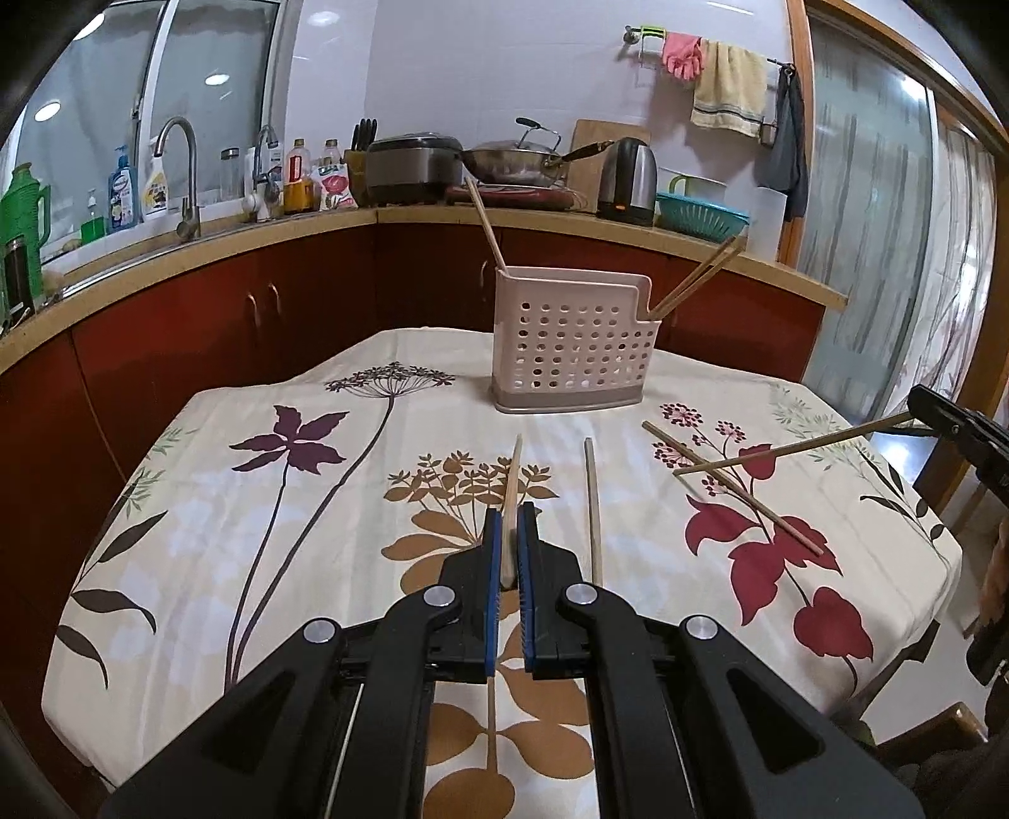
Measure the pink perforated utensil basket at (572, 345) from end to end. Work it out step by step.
Real size ≈ 16.0 cm
Edges: (573, 411), (579, 269)
Size in the image = √((579 − 573)² + (411 − 269)²) = 142 px
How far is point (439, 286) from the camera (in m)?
0.916
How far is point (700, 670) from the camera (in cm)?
4.9
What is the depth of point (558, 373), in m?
0.403
